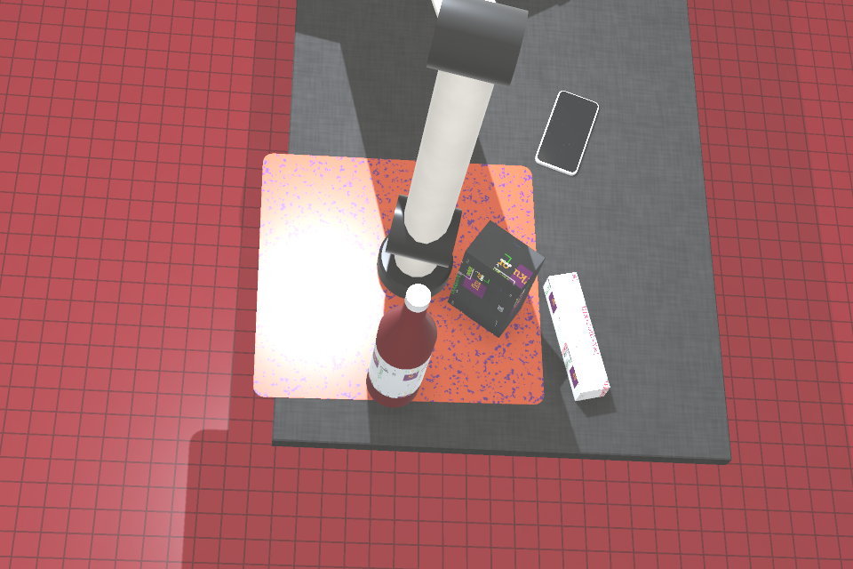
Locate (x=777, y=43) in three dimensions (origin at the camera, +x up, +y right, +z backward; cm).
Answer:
(61.7, 89.9, -332.4)

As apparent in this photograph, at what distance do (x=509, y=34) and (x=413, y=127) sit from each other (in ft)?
2.256

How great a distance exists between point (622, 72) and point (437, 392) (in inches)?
25.17

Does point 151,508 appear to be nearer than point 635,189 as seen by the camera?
No

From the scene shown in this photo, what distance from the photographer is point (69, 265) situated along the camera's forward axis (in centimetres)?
282.6

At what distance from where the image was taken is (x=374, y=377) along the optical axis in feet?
5.758

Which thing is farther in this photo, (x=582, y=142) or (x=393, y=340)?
(x=582, y=142)

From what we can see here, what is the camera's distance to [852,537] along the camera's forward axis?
2.795 meters

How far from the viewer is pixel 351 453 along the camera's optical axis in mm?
2731

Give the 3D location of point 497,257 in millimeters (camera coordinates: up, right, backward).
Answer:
(36, 94, -1738)

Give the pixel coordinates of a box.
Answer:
(576, 336)

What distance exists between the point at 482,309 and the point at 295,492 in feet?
3.252

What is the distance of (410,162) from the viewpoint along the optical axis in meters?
1.982

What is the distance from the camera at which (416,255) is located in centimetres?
178.1

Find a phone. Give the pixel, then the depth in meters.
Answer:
(567, 132), 2.031 meters

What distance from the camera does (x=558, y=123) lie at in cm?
203.7

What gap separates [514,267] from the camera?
5.694 feet

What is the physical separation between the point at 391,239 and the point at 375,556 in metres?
1.076

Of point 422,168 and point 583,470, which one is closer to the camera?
point 422,168
